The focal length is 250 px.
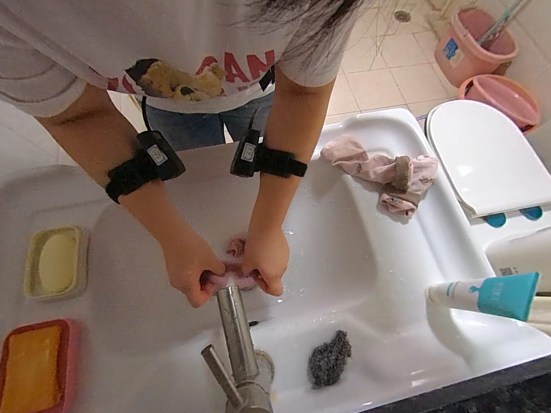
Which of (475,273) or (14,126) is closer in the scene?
(475,273)

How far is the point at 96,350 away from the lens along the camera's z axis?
1.227 feet

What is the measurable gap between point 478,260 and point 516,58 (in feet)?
5.996

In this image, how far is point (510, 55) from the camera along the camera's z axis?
4.684ft

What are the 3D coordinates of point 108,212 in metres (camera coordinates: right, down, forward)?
(-0.315, 0.012, 0.466)

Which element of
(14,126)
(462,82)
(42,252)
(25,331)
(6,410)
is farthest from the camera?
(462,82)

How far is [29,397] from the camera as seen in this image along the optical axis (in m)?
0.334

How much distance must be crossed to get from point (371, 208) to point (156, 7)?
0.437 metres

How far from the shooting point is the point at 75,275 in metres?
0.401

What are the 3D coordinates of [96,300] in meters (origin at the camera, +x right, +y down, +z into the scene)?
(-0.295, 0.155, 0.407)

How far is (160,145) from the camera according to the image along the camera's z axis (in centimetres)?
33.9

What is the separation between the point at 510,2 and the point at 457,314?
192.1 centimetres

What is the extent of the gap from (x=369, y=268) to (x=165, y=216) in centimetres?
36.2

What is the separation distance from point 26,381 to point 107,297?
0.131 meters

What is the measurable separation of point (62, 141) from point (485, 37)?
84.36 inches

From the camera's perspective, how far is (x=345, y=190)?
1.656 feet

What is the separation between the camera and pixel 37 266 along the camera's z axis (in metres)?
0.400

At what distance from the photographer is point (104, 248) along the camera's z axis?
0.445 meters

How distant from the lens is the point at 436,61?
1.652m

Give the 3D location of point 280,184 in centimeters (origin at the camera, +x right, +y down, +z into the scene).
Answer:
(0.7, -3.2, 36.9)

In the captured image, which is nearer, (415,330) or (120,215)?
(415,330)

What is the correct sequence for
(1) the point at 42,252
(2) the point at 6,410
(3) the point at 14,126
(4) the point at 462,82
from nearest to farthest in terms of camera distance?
(2) the point at 6,410, (1) the point at 42,252, (3) the point at 14,126, (4) the point at 462,82

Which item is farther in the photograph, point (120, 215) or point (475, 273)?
point (120, 215)
